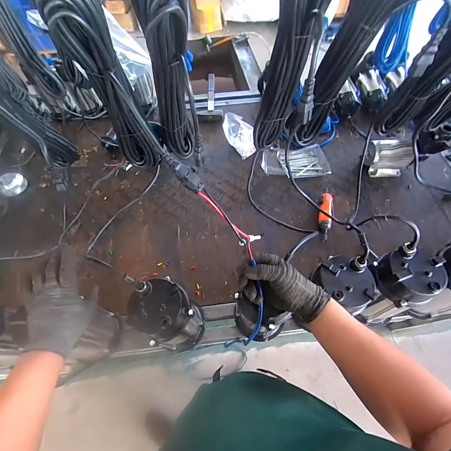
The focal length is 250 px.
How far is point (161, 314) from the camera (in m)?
0.551
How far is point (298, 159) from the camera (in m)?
0.982
